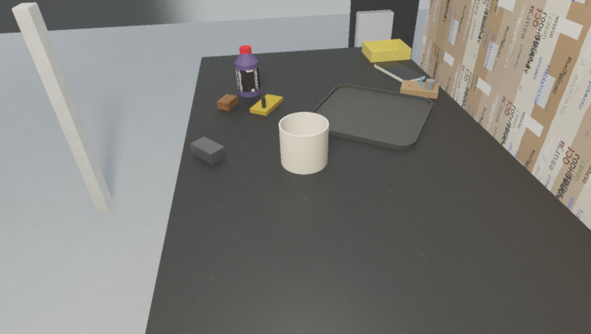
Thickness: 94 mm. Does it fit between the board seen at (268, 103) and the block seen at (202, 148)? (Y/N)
Y

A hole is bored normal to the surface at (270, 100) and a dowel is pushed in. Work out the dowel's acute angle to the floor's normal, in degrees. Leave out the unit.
0

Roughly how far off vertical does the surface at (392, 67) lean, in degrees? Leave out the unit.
90

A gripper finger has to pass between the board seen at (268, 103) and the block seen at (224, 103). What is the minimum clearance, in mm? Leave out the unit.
52

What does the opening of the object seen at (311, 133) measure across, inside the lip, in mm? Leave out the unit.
90

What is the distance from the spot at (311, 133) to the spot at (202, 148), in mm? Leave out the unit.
221

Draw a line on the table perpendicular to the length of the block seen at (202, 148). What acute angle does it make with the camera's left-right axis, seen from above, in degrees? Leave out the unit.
49

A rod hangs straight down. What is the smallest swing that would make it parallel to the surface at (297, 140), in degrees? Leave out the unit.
0

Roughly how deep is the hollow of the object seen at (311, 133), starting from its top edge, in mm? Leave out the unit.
78

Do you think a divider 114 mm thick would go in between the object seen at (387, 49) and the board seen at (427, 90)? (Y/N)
Y

